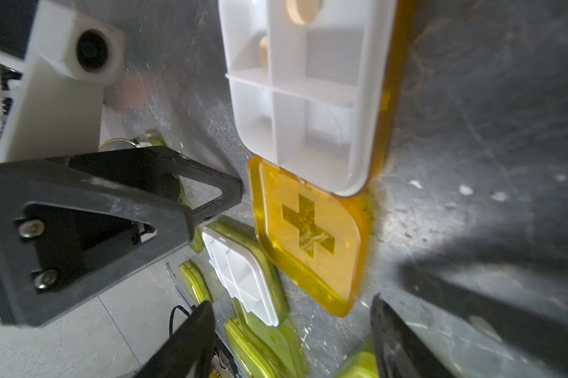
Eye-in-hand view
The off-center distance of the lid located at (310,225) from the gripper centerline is 0.6 cm right.
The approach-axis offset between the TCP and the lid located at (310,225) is 3.8 cm.
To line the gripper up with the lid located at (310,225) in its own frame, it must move 1.0 cm up.
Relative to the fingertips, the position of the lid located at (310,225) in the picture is higher.
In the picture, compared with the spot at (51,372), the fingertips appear higher.
